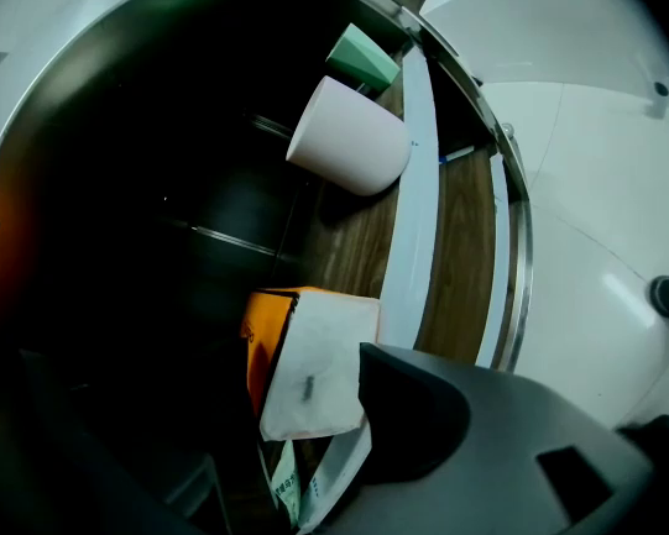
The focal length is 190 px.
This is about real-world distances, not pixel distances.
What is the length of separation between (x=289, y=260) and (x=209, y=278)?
0.729 ft

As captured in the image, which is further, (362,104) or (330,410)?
(362,104)

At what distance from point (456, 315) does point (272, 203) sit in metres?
0.516

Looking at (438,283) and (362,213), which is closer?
(362,213)

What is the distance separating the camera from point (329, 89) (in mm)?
106

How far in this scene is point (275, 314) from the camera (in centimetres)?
10.8

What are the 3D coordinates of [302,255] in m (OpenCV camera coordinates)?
(-0.055, -0.021, 0.318)

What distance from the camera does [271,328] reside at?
4.16 inches

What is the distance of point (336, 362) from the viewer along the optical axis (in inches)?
4.03

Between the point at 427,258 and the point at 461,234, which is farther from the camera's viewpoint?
the point at 461,234

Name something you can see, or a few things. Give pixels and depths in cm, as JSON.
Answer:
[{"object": "white cup", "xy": [348, 137], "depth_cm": 12.4}]

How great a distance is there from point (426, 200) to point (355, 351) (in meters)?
0.126

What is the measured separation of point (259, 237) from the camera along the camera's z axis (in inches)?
18.00

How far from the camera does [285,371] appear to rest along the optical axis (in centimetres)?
9.0

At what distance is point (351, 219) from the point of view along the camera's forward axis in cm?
21.0

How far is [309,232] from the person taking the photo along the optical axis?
0.316 m

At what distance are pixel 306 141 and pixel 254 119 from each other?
495mm

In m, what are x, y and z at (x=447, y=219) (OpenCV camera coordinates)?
(0.278, -0.113, 0.422)
